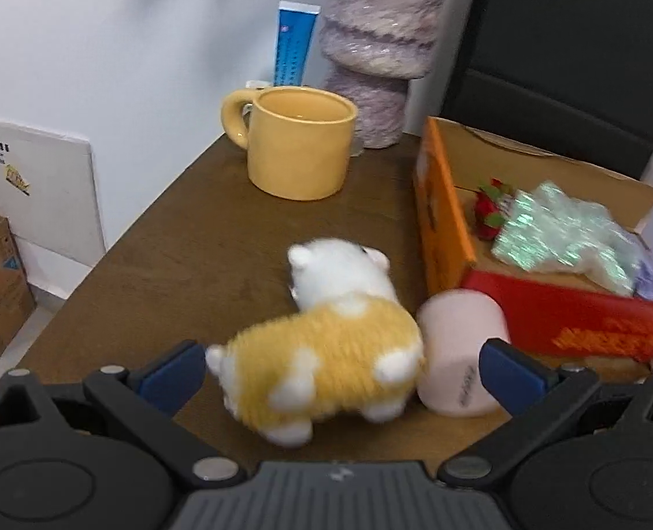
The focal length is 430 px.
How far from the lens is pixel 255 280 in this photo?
0.969 feet

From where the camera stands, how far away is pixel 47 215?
0.840 meters

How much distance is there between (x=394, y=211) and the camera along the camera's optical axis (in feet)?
1.285

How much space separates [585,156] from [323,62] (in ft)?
1.074

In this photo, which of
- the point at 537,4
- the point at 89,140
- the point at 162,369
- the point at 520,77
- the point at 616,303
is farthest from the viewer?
the point at 89,140

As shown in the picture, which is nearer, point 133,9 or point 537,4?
point 537,4

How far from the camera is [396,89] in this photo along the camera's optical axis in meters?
0.446

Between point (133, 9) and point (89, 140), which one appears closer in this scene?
point (133, 9)

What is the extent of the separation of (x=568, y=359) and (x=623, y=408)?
0.231 meters

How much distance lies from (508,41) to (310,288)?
327 millimetres

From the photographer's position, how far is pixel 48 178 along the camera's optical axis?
2.526 feet

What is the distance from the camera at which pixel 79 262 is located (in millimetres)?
913

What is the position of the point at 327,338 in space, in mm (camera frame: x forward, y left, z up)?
(199, 0, -34)

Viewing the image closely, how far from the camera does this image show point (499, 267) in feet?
1.116

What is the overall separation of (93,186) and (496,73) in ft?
2.432

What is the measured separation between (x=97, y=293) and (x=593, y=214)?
0.424 m

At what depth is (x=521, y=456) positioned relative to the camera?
63 millimetres

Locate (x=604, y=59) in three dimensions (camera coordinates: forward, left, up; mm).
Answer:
(344, -290, 211)

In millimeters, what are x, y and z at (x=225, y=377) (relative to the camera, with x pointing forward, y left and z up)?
(197, 48, -54)

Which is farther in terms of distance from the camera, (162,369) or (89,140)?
(89,140)

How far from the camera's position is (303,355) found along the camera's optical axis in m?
0.191

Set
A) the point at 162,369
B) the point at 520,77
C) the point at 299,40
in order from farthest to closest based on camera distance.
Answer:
the point at 299,40
the point at 520,77
the point at 162,369

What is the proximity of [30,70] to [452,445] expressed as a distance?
2.935 ft
